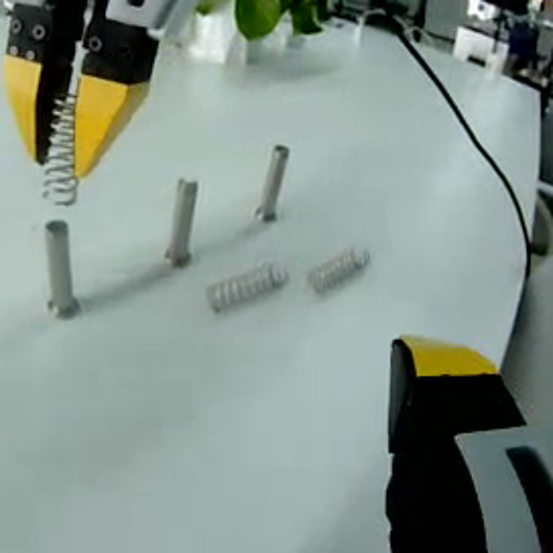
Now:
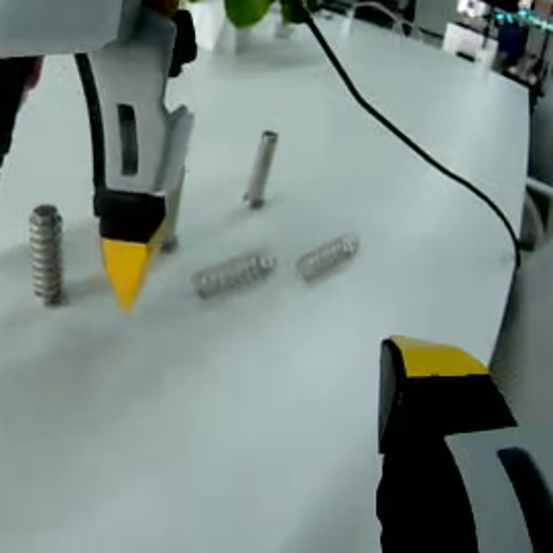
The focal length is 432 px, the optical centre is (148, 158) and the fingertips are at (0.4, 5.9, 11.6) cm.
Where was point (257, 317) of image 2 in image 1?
[268, 328]
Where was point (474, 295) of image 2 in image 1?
[484, 305]
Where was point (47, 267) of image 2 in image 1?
[57, 280]
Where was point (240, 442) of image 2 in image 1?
[251, 451]
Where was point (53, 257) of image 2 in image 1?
[64, 270]
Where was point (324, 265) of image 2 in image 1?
[335, 277]
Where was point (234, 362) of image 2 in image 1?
[246, 374]
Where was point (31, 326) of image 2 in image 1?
[40, 337]
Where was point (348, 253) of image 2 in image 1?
[359, 264]
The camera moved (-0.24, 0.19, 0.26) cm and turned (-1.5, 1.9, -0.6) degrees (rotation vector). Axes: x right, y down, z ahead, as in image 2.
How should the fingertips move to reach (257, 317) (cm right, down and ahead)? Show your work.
In image 1: (268, 328)
Lens distortion: too large to triangulate
Depth by eye ≈ 21.9 cm
Right of the camera ≈ 6.0 cm
Down from the camera ≈ 8.7 cm
From the fingertips = (right, down, depth) − fingertips = (6.0, 8.7, 21.9) − (0.4, 5.9, 11.6) = (5.6, 2.8, 10.3) cm
Would the fingertips close on that exact spot? no
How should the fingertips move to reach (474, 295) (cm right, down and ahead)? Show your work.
In image 1: (484, 305)
Lens distortion: too large to triangulate
Depth by eye ≈ 23.2 cm
Right of the camera ≈ 23.4 cm
Down from the camera ≈ 9.9 cm
From the fingertips = (right, down, depth) − fingertips = (23.4, 9.9, 23.2) − (0.4, 5.9, 11.6) = (23.0, 4.0, 11.6) cm
Would the fingertips close on that exact spot? no
